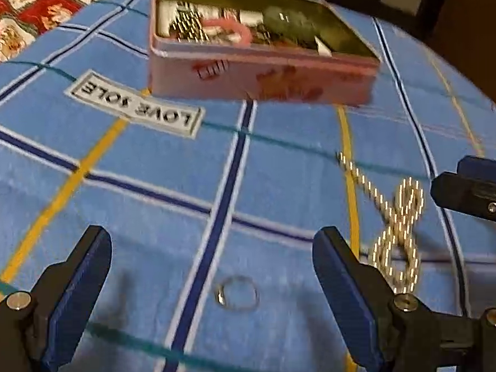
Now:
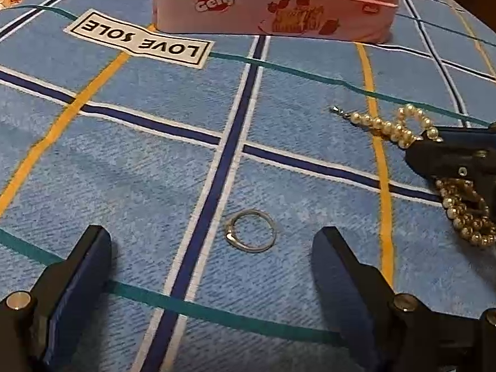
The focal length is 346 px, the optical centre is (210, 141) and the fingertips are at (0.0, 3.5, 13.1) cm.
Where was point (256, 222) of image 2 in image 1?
[242, 286]
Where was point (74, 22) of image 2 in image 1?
[74, 84]
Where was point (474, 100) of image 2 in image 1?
[446, 162]
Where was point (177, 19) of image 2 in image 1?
[171, 86]
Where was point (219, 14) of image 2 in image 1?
[210, 83]
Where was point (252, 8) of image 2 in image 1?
[241, 78]
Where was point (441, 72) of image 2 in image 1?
[417, 134]
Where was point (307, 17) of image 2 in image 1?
[293, 85]
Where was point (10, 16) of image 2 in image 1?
[12, 73]
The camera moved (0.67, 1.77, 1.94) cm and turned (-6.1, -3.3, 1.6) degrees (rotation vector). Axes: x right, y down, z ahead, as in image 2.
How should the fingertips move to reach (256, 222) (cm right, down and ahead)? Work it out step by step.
In image 1: (242, 286)
Lens distortion: too large to triangulate
Depth by eye ~ 13.4 cm
Right of the camera = (x - centre x) * depth / focal length = (256 - 210) * 13.4 / 346 = 1.8 cm
Down from the camera = (y - centre y) * depth / focal length = (222 - 141) * 13.4 / 346 = 3.1 cm
From the fingertips = (right, down, depth) - fingertips = (1.8, 3.1, 13.4) - (0.0, 3.5, 13.1) = (1.8, -0.4, 0.3) cm
Between the fingers? yes
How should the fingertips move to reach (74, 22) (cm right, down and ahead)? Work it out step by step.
In image 1: (74, 84)
Lens distortion: too large to triangulate
Depth by eye ~ 21.5 cm
Right of the camera ~ -9.3 cm
Down from the camera ~ -8.1 cm
From the fingertips = (right, down, depth) - fingertips = (-9.3, -8.1, 21.5) - (0.0, 3.5, 13.1) = (-9.3, -11.6, 8.4) cm
Between the fingers? no
